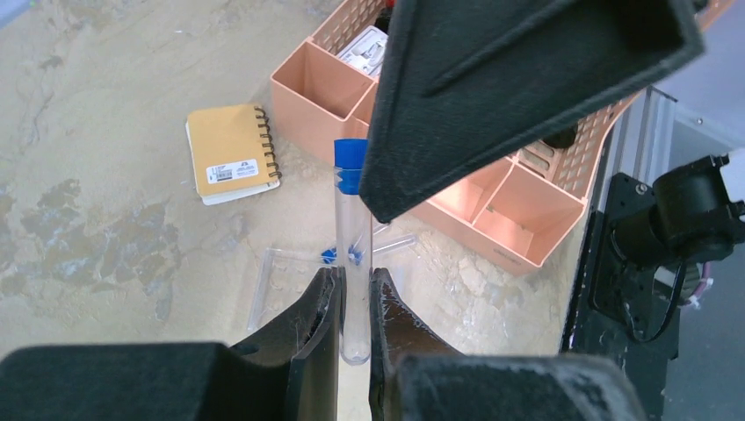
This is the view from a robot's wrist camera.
To centre the yellow notebook seen at (236,168), which direction would be productive to pan, right or left?
Answer: left
Moving the yellow notebook seen at (236,168) away from the photo's centre by pulling: which side is the puller on, left or right?
Answer: left
Towing the blue cap seen at (350,148) and the yellow notebook seen at (236,168) away from the lens together, is the blue cap seen at (350,148) the trailing one?
Answer: yes
Would an on-camera flash light the yellow notebook seen at (236,168) less strongly than the blue cap seen at (350,148)?
Answer: yes
